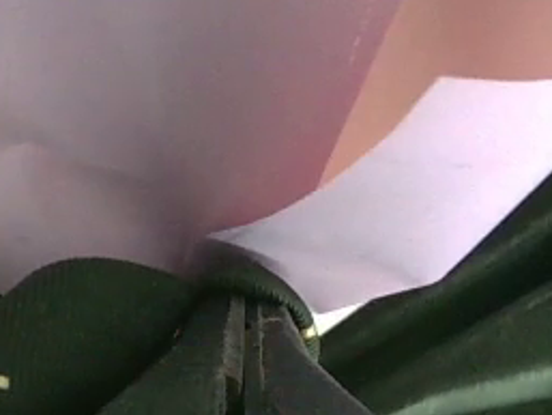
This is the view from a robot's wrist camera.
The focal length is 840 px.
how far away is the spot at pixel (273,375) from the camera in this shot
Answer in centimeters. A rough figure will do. 10 cm
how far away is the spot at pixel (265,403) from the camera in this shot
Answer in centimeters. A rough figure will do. 9 cm
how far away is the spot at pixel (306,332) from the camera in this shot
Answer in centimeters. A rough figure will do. 14 cm
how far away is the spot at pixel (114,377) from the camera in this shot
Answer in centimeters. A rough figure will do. 12 cm
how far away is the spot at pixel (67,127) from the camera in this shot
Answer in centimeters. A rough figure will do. 11 cm
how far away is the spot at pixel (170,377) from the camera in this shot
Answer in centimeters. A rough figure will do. 10 cm
